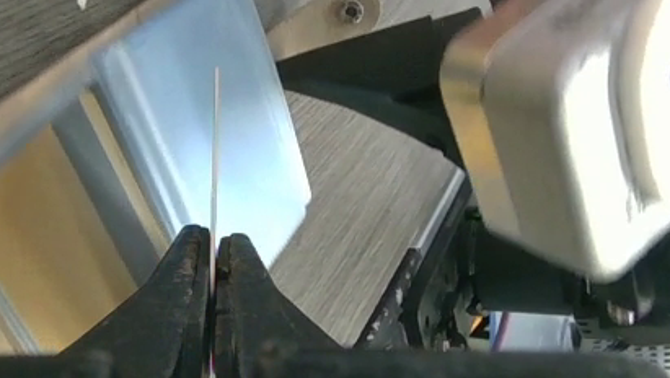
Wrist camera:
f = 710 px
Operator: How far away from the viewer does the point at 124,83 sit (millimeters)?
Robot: 188 millimeters
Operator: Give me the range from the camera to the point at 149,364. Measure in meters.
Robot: 0.076 meters
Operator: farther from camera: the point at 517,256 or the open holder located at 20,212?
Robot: the point at 517,256
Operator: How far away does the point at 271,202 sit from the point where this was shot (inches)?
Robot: 10.0 inches
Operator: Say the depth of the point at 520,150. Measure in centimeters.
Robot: 11.1 centimeters
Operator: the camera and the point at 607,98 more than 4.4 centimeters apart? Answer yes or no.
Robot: yes
